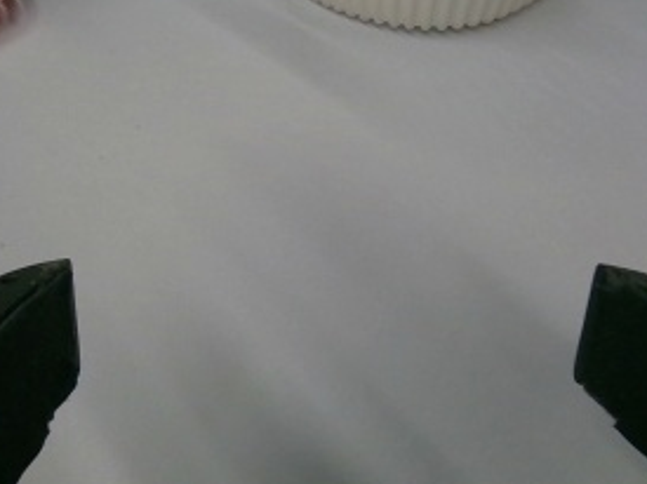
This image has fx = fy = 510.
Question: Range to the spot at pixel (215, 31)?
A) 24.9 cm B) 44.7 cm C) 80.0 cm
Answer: A) 24.9 cm

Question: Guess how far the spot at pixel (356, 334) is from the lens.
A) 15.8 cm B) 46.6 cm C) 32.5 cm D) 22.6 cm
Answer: A) 15.8 cm

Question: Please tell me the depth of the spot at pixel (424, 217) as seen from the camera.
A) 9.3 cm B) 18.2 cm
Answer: B) 18.2 cm

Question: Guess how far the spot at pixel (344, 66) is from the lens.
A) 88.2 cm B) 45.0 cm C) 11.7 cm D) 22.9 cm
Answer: D) 22.9 cm

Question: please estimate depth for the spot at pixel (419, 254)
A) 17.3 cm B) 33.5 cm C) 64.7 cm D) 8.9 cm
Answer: A) 17.3 cm

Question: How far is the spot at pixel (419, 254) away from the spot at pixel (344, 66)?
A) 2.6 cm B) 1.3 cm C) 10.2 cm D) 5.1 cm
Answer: C) 10.2 cm

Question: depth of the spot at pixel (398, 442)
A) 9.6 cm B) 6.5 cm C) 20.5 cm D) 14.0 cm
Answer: D) 14.0 cm

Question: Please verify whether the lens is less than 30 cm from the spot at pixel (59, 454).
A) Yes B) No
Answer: A) Yes

